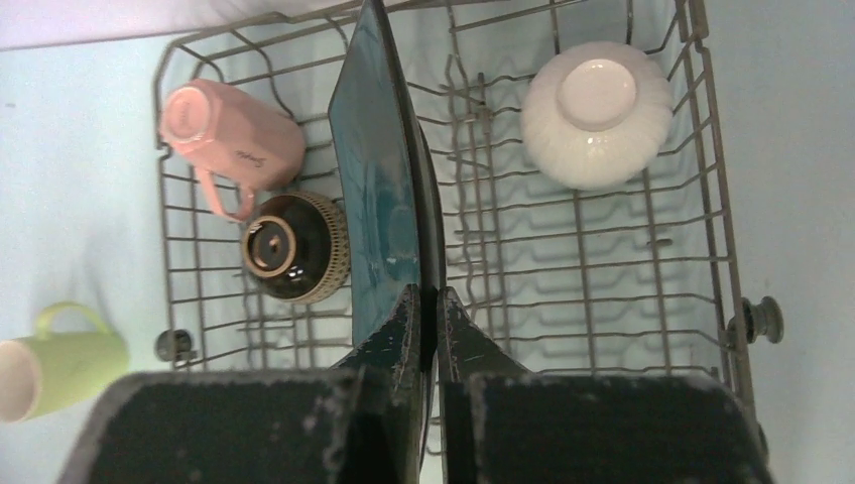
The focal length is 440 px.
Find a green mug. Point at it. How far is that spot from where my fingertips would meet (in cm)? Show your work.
Where the fingertips would meet: pixel (429, 295), depth: about 14.9 cm
Green mug: pixel (60, 358), depth: about 43.3 cm
Ahead = object depth - fingertip depth = 43.3 - 14.9 = 28.4 cm
Right of the fingertips: about -37.3 cm
Down from the fingertips: about 9.9 cm
Total distance = sqrt(ahead^2 + right^2 + down^2) = sqrt(28.4^2 + (-37.3)^2 + 9.9^2) = 47.9 cm
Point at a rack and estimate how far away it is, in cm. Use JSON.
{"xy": [605, 267], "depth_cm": 37.1}
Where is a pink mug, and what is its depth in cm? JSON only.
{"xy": [232, 131], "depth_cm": 35.9}
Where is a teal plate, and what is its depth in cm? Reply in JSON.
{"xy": [378, 182], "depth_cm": 16.9}
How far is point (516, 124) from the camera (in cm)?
39.8
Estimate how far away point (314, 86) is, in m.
0.454
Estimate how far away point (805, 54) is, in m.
0.341
